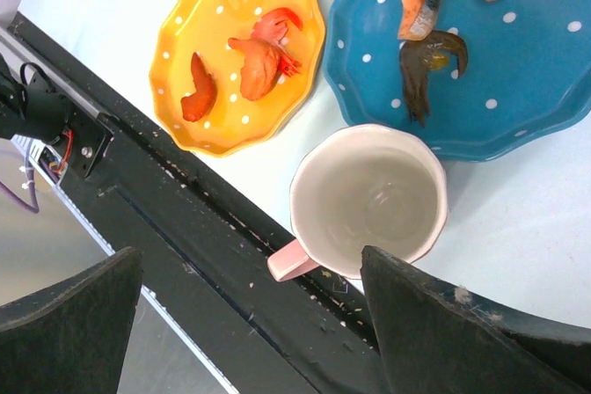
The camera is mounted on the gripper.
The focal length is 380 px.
- If the next step is backing off from the mug, which way, right or left in the camera image, should the gripper head?
- left
- Is nudging the mug to the left in the camera frame the way to close the gap between it and the gripper?
- yes
